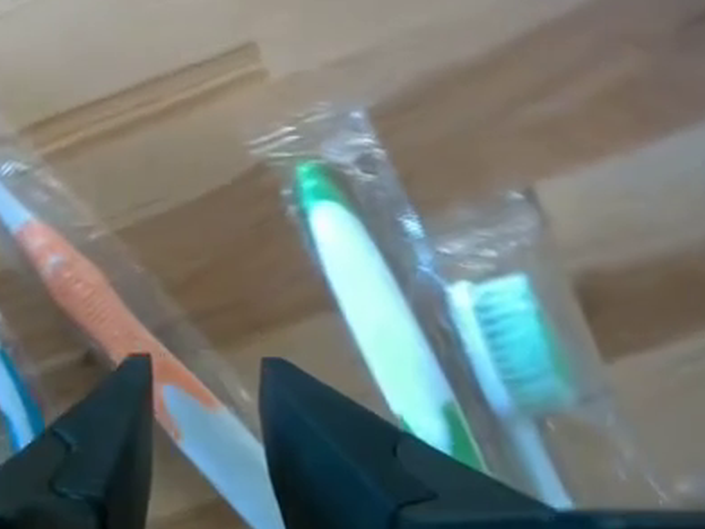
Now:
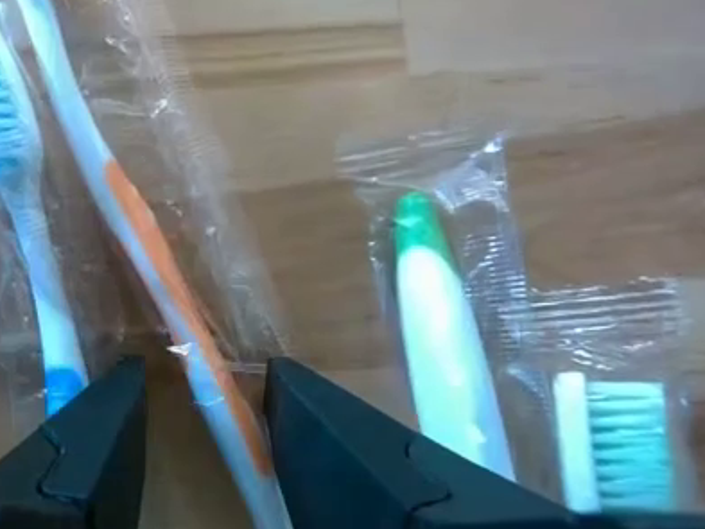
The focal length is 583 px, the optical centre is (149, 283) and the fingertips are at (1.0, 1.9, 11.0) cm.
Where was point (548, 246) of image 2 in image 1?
[424, 181]
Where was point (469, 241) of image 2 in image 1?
[362, 188]
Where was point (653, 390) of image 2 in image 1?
[520, 282]
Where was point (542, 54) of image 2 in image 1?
[377, 29]
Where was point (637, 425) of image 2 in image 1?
[514, 313]
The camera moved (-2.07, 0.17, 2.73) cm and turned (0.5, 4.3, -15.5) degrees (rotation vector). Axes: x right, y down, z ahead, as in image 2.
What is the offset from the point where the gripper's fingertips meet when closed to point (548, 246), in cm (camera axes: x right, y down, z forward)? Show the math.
Match in image 1: (424, 181)
Lens distortion: small
Corrected for the turn = (424, 181) rotated by (-0.5, -4.3, 15.5) degrees = (388, 258)
Shift in x = 388 − 548 = -160 px
Pixels from centre = 388 − 149 = 239 px
Depth = (focal length × move right − pixels from centre × move ahead) ÷ shift = (583 × (-2.07) − 239 × 2.73) ÷ (-160) = (-1206.81 − 652.47) ÷ (-160) = -1859.28 ÷ (-160) = 11.6 cm
Right of the camera = (x − centre x) × depth ÷ focal length = (548 − 149) × 11.6 ÷ 583 = 7.9 cm
Down from the camera = (y − centre y) × depth ÷ focal length = (246 − 283) × 11.6 ÷ 583 = -0.7 cm
Offset = (right, down, depth) − fingertips = (7.9, -0.7, 11.6) − (1.0, 1.9, 11.0) = (6.9, -2.6, 0.6) cm
Between the fingers? no
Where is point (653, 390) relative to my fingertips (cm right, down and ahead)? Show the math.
Match in image 1: (520, 282)
Lens distortion: small
Corrected for the turn = (520, 282) rotated by (-0.5, -4.3, 15.5) degrees = (449, 376)
Shift in x = 449 − 653 = -204 px
Pixels from centre = 449 − 149 = 300 px
Depth = (focal length × move right − pixels from centre × move ahead) ÷ shift = (583 × (-2.07) − 300 × 2.73) ÷ (-204) = (-1206.81 − 819) ÷ (-204) = -2025.81 ÷ (-204) = 9.9 cm
Right of the camera = (x − centre x) × depth ÷ focal length = (653 − 149) × 9.9 ÷ 583 = 8.6 cm
Down from the camera = (y − centre y) × depth ÷ focal length = (390 − 283) × 9.9 ÷ 583 = 1.8 cm
Offset = (right, down, depth) − fingertips = (8.6, 1.8, 9.9) − (1.0, 1.9, 11.0) = (7.6, -0.1, -1.1) cm
Between the fingers? no
